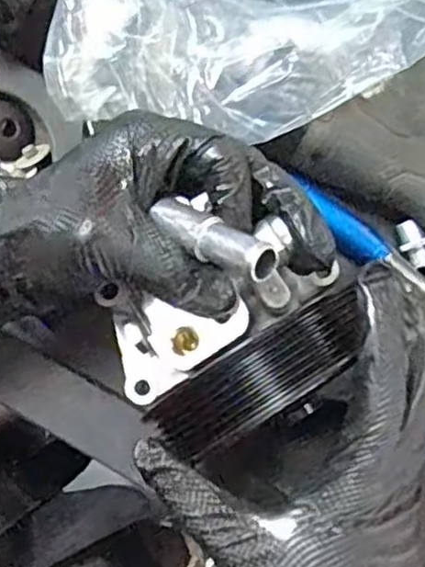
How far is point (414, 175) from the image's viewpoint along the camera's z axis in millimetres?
412

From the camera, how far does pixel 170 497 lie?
321 mm

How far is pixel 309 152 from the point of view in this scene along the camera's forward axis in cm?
41.2

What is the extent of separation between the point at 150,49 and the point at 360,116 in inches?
4.79

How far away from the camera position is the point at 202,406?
0.33 m

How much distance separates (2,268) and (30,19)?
18.0cm

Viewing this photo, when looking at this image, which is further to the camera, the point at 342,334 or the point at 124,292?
the point at 124,292

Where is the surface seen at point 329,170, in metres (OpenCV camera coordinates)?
(0.067, -0.066, 0.420)

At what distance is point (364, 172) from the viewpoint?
415 millimetres

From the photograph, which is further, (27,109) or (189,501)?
(27,109)

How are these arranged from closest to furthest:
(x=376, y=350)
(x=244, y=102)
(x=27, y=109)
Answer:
(x=376, y=350), (x=244, y=102), (x=27, y=109)

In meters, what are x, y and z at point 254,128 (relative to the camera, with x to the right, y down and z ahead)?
(0.023, -0.087, 0.400)

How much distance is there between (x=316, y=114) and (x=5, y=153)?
19.4 cm

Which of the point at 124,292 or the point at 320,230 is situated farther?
the point at 124,292

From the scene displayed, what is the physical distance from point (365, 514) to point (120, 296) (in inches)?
5.84

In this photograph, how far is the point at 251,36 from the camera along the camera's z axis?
0.38 m

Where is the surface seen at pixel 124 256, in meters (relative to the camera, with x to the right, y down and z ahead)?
(-0.036, -0.011, 0.295)

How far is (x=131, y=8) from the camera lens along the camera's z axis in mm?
413

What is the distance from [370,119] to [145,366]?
184 millimetres

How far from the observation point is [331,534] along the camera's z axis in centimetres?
30.7

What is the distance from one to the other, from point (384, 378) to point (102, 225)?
0.13m

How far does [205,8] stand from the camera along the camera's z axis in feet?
1.27

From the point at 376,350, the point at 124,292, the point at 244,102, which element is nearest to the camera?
the point at 376,350
